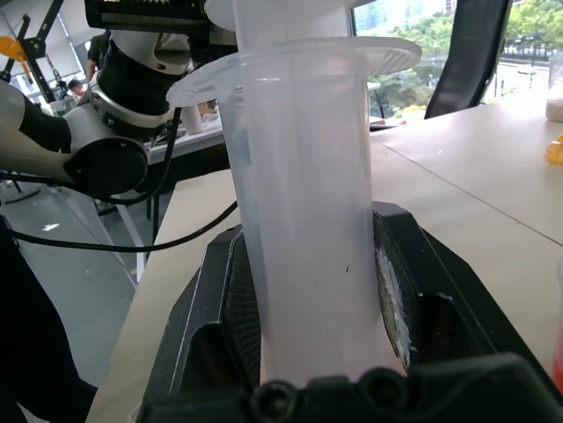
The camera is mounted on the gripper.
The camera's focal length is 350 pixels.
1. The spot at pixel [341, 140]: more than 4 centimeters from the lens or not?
yes
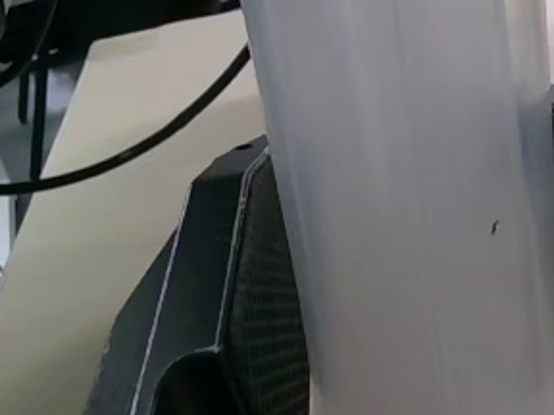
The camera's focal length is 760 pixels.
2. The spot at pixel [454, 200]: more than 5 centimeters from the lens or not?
yes
